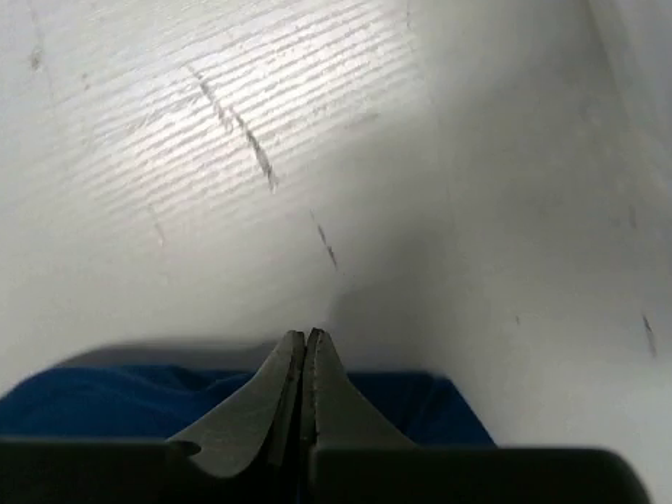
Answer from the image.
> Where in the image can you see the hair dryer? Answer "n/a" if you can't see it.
n/a
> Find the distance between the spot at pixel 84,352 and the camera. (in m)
About 0.182 m
